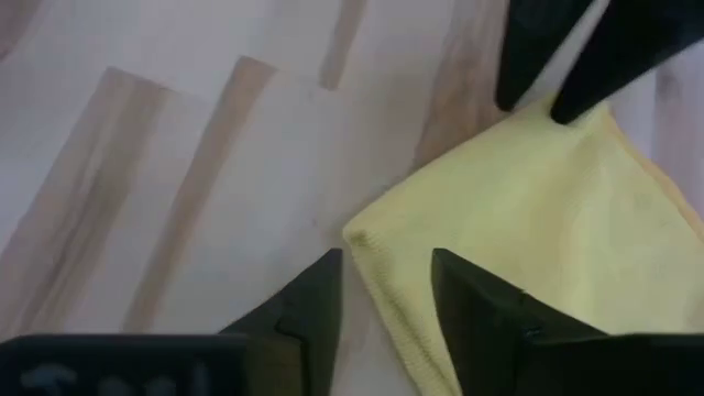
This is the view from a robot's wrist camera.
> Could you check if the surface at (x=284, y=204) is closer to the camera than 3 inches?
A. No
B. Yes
A. No
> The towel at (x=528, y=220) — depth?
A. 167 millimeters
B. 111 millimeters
A. 167 millimeters
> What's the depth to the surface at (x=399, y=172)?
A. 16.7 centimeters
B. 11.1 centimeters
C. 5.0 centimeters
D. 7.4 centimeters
A. 16.7 centimeters
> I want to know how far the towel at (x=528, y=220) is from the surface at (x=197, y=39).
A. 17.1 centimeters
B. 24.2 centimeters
A. 17.1 centimeters
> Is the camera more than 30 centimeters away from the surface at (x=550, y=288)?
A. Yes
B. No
B. No
